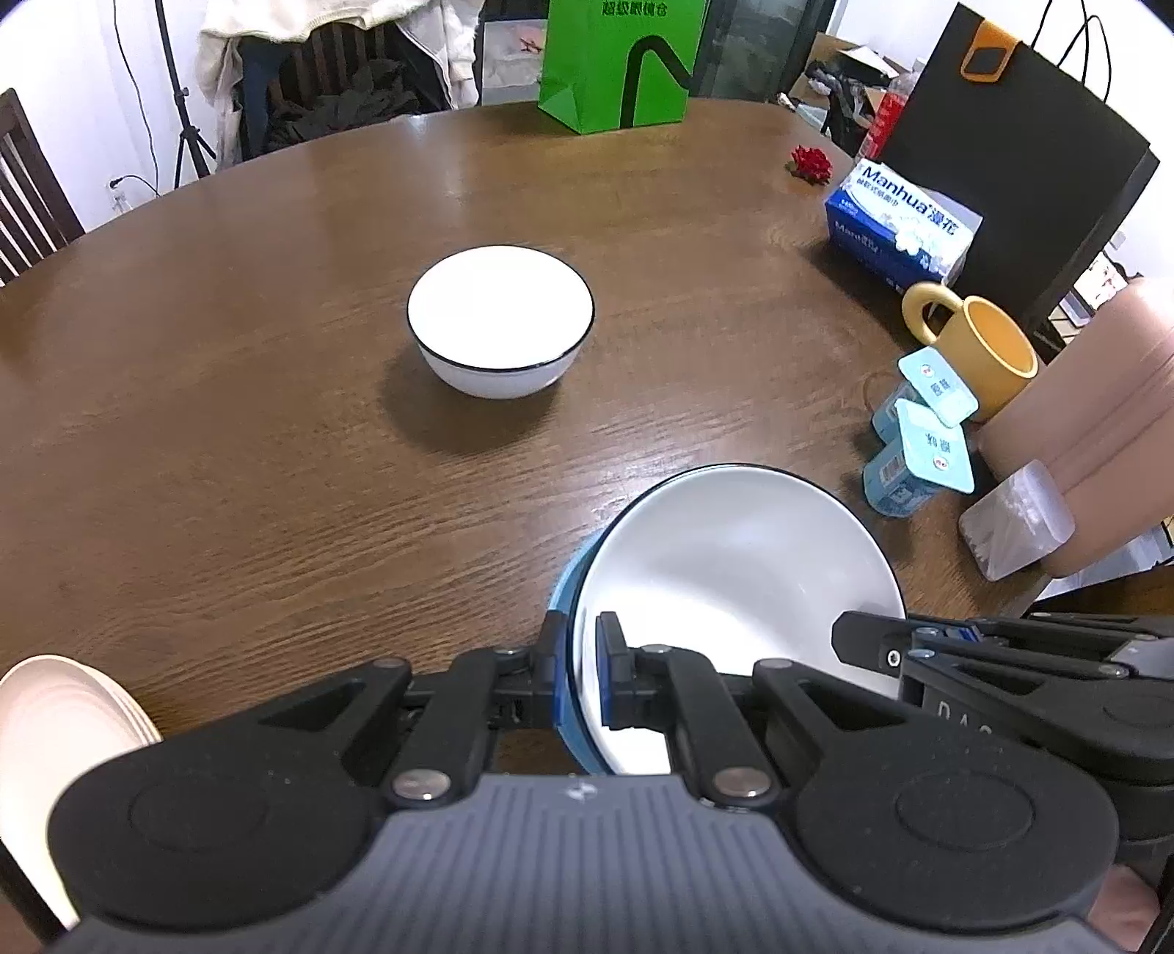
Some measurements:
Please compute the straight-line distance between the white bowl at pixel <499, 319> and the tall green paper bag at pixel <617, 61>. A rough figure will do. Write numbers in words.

Forty centimetres.

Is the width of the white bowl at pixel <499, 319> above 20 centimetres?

No.

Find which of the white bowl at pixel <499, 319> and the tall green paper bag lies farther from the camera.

The tall green paper bag.

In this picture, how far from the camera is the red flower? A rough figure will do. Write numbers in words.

Fifty-seven centimetres.

